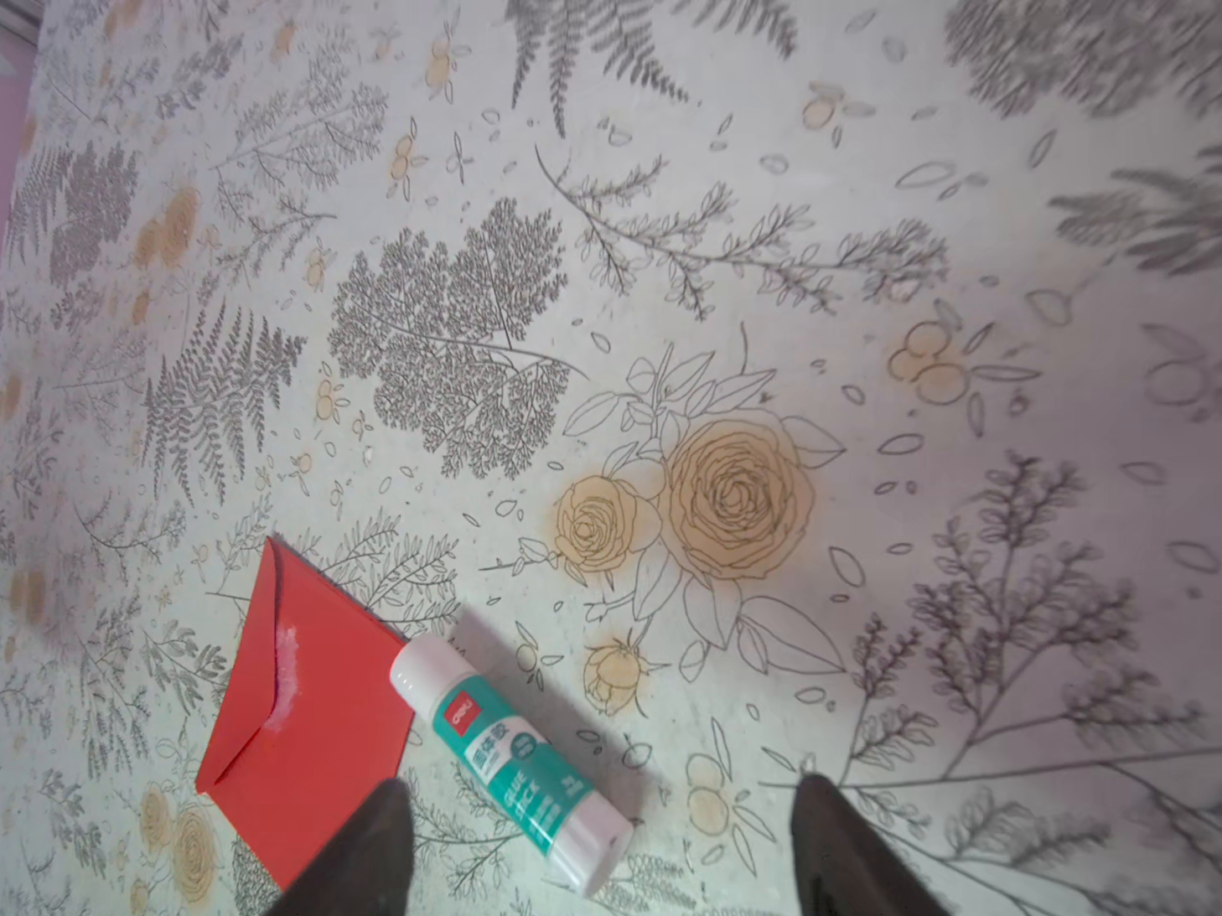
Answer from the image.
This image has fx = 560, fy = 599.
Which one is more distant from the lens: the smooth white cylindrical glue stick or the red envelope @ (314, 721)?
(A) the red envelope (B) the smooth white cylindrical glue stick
(A)

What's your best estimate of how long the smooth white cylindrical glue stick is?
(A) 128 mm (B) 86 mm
(B)

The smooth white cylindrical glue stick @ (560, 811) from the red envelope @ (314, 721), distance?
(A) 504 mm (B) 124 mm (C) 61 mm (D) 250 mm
(B)

